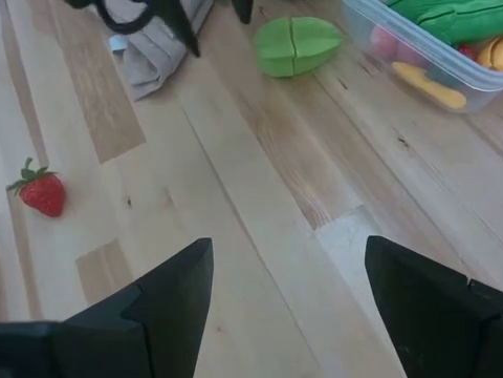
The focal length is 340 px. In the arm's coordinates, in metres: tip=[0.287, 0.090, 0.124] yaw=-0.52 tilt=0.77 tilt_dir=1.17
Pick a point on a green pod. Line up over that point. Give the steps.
Green pod: at (296, 46)
Spot straight below the gripper: (297, 296)
Error right in the picture: about 0.008 m
Error up in the picture: about 0.200 m
Picture right, in the arm's axes = (cos(yaw), sin(yaw)) = (cos(-0.52), sin(-0.52)) = (0.868, -0.497)
Picture up, in the arm's axes = (-sin(yaw), cos(yaw)) = (0.497, 0.868)
Move = error right * picture right + error up * picture up = 0.008 * (0.868, -0.497) + 0.200 * (0.497, 0.868) = (0.106, 0.170) m
Goal = tip + move = (0.287, 0.090) + (0.106, 0.170) = (0.393, 0.260) m
Length of the move = sqrt(0.106^2 + 0.170^2) = 0.200 m
Lined up before the move (within 0.02 m)? 0.200 >= 0.02, so no
